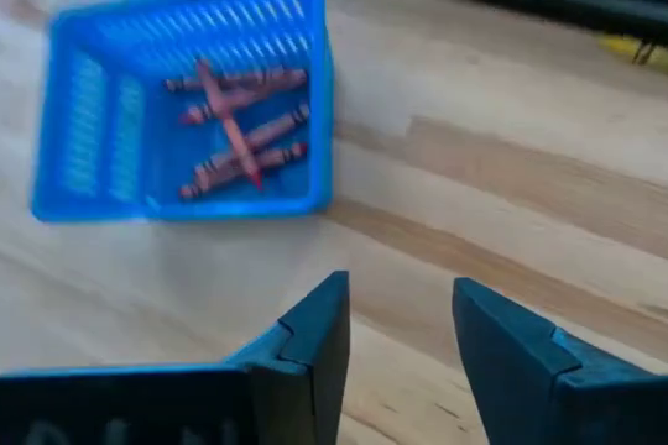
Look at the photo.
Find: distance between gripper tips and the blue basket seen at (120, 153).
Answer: 21.3 centimeters
